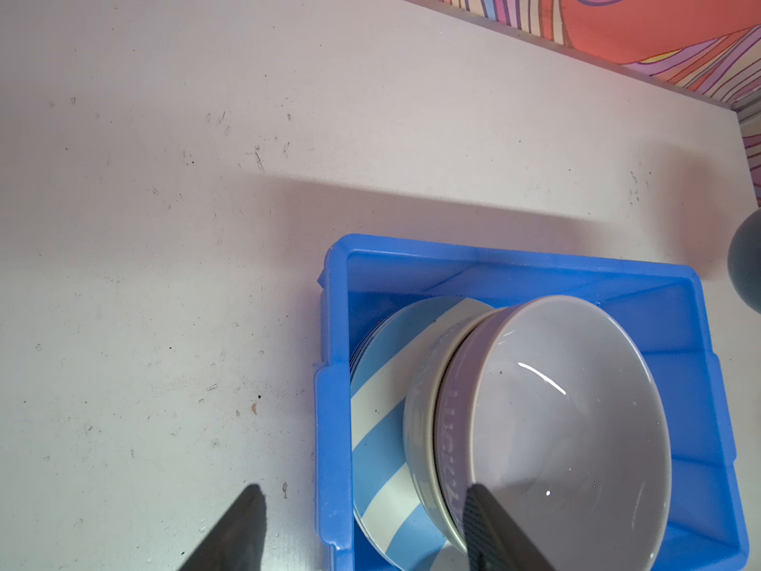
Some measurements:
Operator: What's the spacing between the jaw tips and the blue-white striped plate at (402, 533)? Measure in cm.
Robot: Approximately 18.2 centimeters.
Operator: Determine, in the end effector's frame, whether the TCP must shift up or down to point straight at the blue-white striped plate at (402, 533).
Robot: Down.
